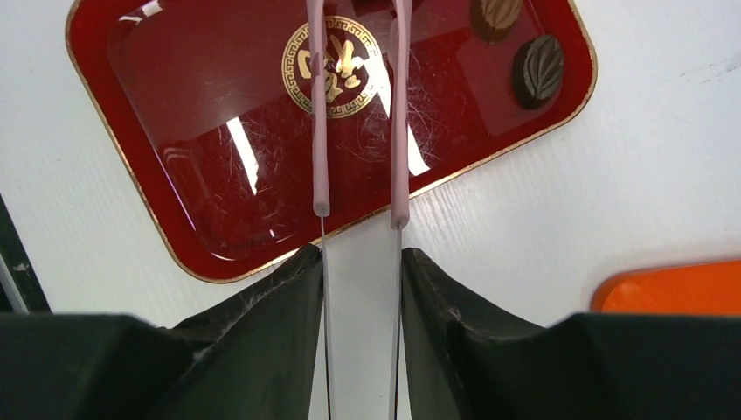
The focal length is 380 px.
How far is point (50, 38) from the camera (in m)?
0.211
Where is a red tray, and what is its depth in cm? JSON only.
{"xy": [189, 65], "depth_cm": 20.8}
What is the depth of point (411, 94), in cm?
20.5
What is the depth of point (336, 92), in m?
0.206
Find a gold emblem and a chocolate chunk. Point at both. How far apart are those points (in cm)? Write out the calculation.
Gold emblem: pixel (353, 52), depth ≈ 20.5 cm
Chocolate chunk: pixel (538, 59), depth ≈ 19.0 cm
Gap across the image ≈ 9.5 cm
Depth gap = 20.5 − 19.0 = 1.5 cm
Total distance = √(gap across the image² + depth gap²) = √(9.5² + 1.5²) = 9.6 cm
